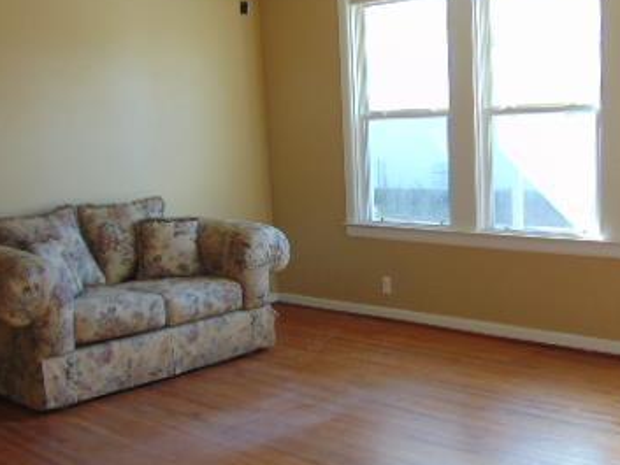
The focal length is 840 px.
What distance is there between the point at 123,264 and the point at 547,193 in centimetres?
265

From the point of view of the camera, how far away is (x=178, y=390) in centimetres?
459

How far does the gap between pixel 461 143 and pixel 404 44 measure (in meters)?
0.84

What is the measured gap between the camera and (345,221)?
625 cm

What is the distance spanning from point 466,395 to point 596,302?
115 cm

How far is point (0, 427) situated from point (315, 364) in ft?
5.82

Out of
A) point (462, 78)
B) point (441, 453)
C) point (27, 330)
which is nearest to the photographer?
point (441, 453)

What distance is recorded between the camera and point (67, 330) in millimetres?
4289

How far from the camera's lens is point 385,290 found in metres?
6.03

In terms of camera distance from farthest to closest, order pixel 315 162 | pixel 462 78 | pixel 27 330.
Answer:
pixel 315 162
pixel 462 78
pixel 27 330

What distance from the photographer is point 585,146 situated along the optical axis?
191 inches

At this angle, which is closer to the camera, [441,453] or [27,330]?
[441,453]

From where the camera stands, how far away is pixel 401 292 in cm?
593

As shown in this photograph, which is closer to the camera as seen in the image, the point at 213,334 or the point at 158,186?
the point at 213,334

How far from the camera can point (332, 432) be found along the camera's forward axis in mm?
3847

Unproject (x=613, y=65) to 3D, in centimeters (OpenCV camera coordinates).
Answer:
(168, -92, 461)

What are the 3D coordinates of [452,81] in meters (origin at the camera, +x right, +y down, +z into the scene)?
(0.92, -0.97, 5.41)

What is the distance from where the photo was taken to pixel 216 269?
5254 mm

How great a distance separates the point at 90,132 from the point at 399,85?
2.12 metres

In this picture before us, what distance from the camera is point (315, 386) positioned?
4546mm

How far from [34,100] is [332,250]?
2.38 m

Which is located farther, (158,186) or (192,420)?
(158,186)

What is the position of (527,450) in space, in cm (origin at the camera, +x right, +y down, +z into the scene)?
(92, 92, 350)
